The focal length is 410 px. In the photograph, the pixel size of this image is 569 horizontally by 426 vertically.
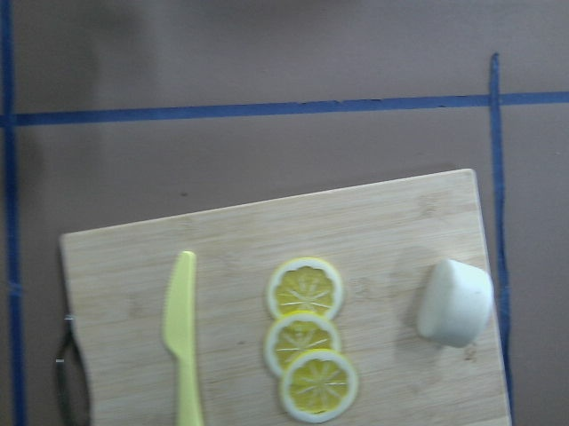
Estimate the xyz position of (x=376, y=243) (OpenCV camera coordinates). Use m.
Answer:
(0.073, 0.023, 0.331)

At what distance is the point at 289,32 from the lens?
34.5 centimetres

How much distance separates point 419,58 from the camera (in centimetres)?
35.0

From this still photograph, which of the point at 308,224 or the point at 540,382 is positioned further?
the point at 540,382

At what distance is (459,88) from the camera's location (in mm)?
352

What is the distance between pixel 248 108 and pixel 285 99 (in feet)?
0.104

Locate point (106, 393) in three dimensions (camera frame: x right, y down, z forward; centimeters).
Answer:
(-13.8, 13.8, 31.8)

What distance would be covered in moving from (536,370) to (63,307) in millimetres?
396

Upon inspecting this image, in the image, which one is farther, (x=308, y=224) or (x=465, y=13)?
(x=465, y=13)

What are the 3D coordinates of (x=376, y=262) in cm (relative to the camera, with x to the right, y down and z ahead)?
(7.3, 3.8, 33.1)

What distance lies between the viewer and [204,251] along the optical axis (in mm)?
324

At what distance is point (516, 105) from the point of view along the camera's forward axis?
0.354 metres

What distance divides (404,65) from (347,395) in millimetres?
275

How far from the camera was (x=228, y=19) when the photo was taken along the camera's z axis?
13.46 inches

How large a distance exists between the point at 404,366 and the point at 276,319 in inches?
4.31

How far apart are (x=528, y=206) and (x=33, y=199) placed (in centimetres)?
41.0

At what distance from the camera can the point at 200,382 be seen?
322mm

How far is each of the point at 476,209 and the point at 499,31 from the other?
0.516 ft

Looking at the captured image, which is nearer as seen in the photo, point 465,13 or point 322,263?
point 322,263

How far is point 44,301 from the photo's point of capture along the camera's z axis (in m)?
0.328

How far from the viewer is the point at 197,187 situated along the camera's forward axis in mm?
337
